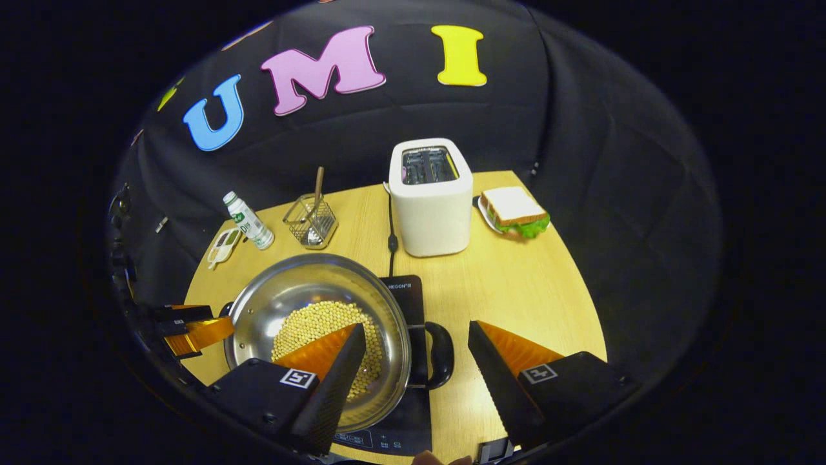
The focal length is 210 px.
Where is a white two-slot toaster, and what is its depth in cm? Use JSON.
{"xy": [431, 197], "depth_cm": 26.5}
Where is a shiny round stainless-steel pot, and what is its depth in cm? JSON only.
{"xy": [271, 303], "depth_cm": 24.0}
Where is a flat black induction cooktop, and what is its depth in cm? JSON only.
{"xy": [403, 288], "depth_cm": 29.4}
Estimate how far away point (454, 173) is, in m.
0.283
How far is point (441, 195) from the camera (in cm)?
26.1
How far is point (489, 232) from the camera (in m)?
0.396
